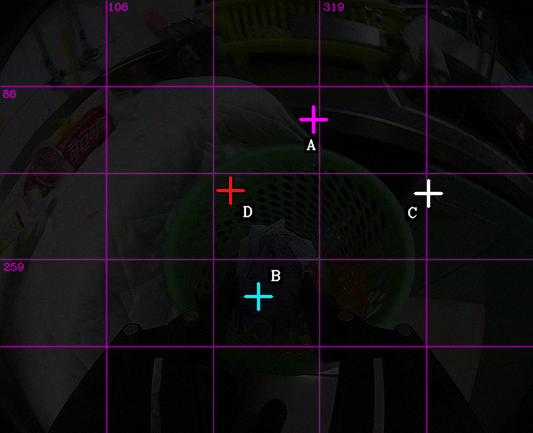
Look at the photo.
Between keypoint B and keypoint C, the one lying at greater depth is keypoint C.
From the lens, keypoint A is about 23.0 centimetres away.
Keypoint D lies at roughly 28.2 centimetres from the camera.
